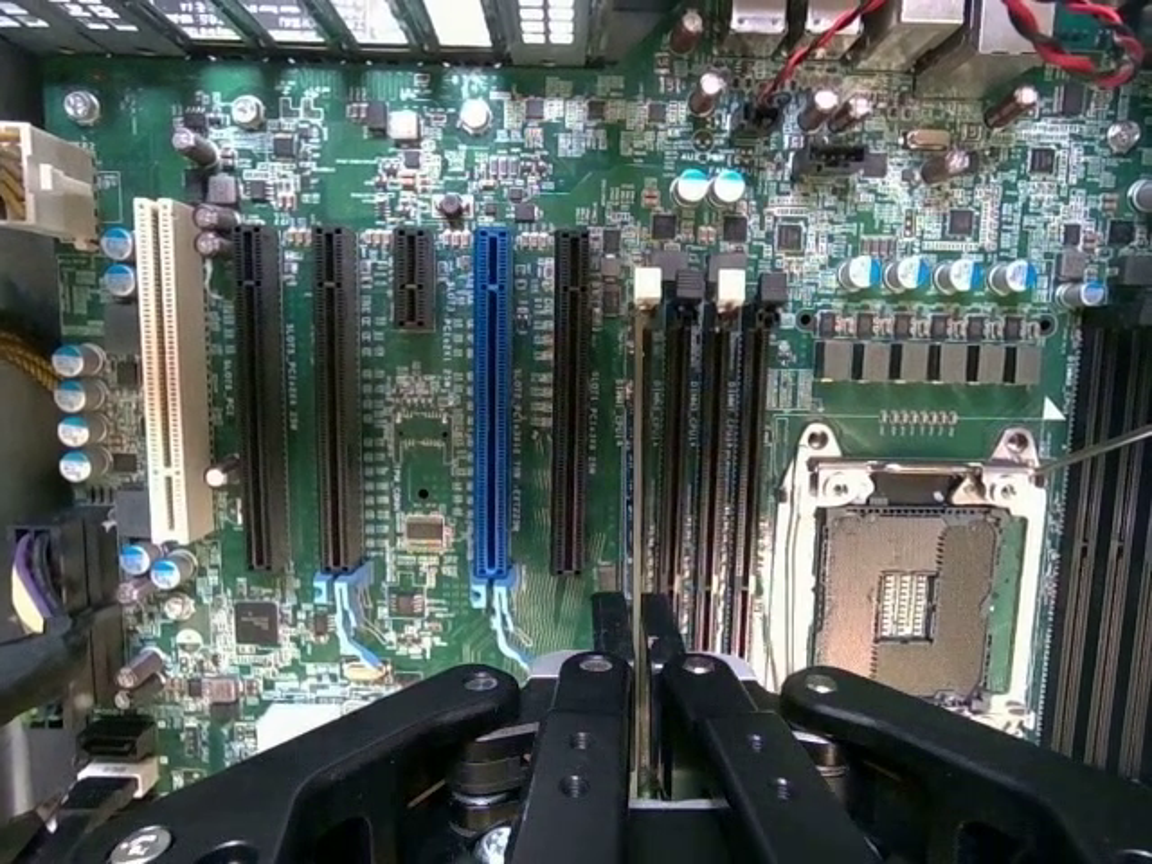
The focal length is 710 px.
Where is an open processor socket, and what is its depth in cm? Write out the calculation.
Pixel: (917, 585)
Opposite edges: (770, 557), (1039, 581)
Span in pixels = √((1039 − 770)² + (581 − 557)²) = 270 px
Physical span ≈ 7.8 cm
Depth = focal length × physical span ÷ span in pixels = 710 × 7.8 ÷ 270 = 20.5 cm
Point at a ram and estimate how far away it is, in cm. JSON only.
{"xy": [638, 432], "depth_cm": 18.7}
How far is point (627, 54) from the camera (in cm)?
18.1
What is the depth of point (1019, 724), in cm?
20.3
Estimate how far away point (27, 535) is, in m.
0.17
